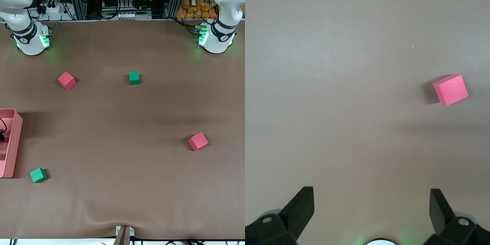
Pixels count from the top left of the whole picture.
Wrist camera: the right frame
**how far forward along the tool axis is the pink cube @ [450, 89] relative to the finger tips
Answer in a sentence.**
The fingertips would draw level with the pink cube @ [450, 89] after a forward move of 0.341 metres.

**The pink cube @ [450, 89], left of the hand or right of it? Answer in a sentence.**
Relative to my fingers, the pink cube @ [450, 89] is on my right.

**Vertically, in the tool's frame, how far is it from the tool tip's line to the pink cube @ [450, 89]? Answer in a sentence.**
To line the gripper up with the pink cube @ [450, 89] in its own frame, it must move 0.121 metres up.

